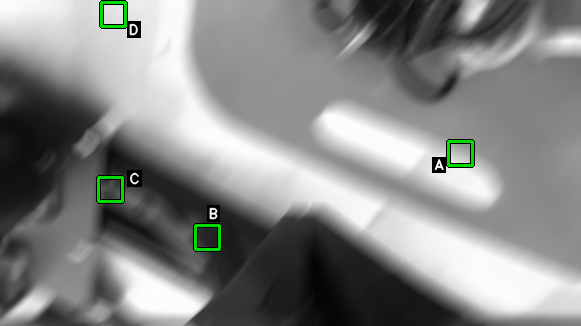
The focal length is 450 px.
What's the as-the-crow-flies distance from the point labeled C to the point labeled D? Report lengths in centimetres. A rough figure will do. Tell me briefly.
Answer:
~11 centimetres
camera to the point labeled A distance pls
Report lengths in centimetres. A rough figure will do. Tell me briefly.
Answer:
I'd estimate 21 centimetres.
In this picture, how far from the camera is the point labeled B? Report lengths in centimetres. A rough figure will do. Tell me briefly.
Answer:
27 centimetres or so.
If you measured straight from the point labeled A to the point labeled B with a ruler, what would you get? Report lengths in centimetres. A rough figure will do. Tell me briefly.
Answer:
Somewhere around 15 centimetres.
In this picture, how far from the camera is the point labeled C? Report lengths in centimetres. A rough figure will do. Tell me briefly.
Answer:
27 centimetres.
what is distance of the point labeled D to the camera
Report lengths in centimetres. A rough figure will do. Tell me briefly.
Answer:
Approximately 22 centimetres.
